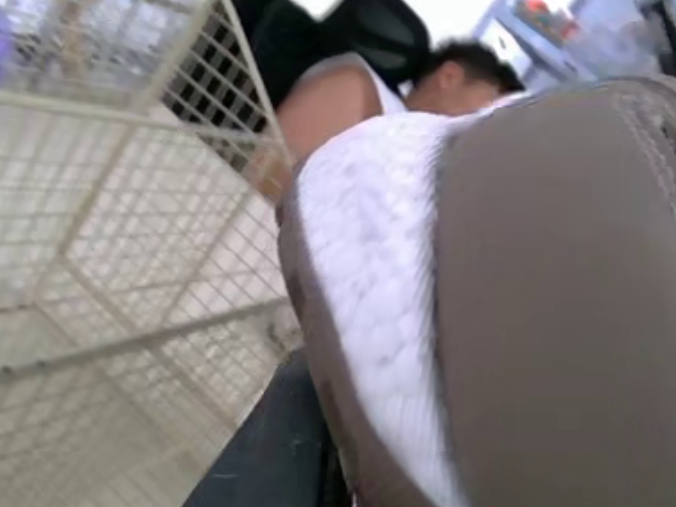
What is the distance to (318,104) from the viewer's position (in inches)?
40.40

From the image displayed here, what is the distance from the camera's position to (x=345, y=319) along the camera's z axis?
0.205 feet

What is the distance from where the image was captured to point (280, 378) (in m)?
0.078

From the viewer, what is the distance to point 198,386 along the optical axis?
0.408m

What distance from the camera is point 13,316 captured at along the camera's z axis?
0.404 m

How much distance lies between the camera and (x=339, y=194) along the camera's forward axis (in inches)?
2.79

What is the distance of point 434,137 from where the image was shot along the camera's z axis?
0.077m

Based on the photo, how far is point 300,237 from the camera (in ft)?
0.225

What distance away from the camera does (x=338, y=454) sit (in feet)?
0.219

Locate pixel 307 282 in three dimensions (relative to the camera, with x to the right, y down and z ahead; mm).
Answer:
(-3, 3, 66)
